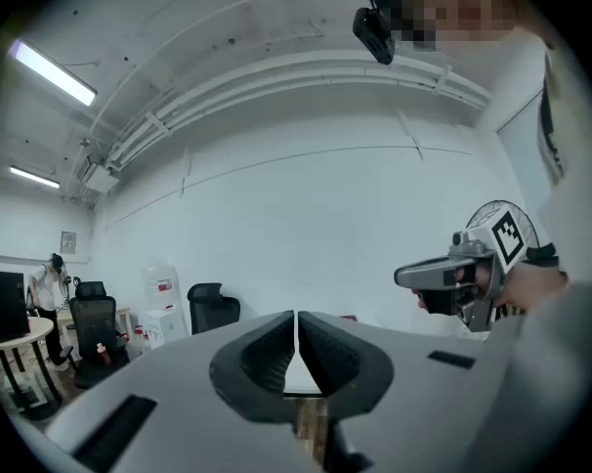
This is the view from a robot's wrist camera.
Question: What is the distance between the camera and the point at (220, 226) (cm)? Tell me briefly.
Answer: 124.9 centimetres or so.

Question: depth of the point at (300, 373)
In cm, please. Tell me briefly.
Answer: Roughly 86.4 centimetres.

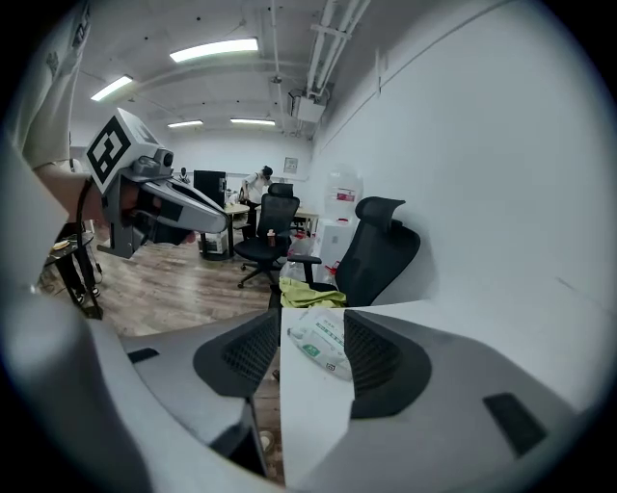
Question: What is the distance between the camera and the point at (279, 180) (cm)? Tell me briefly.
Answer: 504.7 centimetres or so.

Question: depth of the point at (328, 128)
In cm, please. Tell me briefly.
Answer: Roughly 265.7 centimetres.

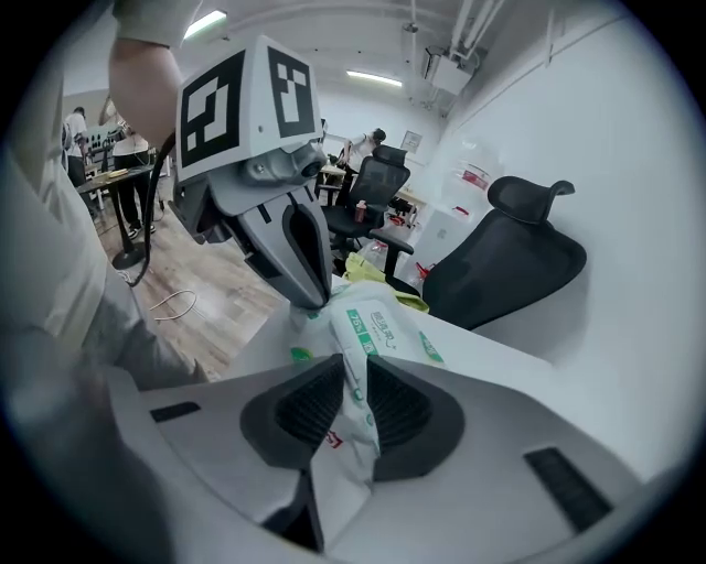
Question: What is the distance between the camera and the point at (322, 263) (cm)? Tell me briefly.
Answer: 15.9 centimetres or so.

Question: depth of the point at (445, 285)
In cm, please. Tell me briefly.
Answer: Roughly 68.0 centimetres.

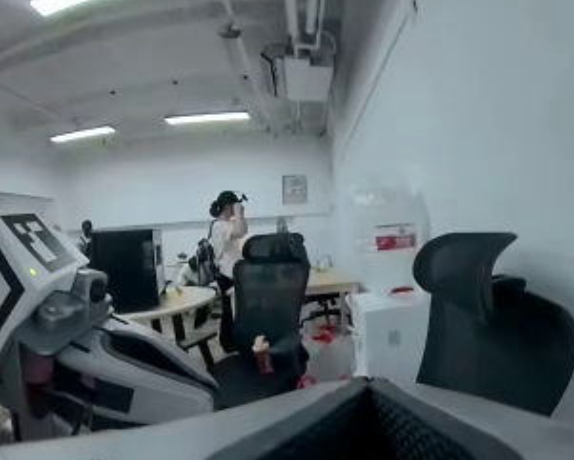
Question: What is the distance between the camera and the point at (519, 184) (cm)? Tell me briefly.
Answer: 51.5 centimetres or so.

Question: depth of the point at (451, 403)
In cm, please. Tell me briefly.
Answer: Roughly 7.3 centimetres.

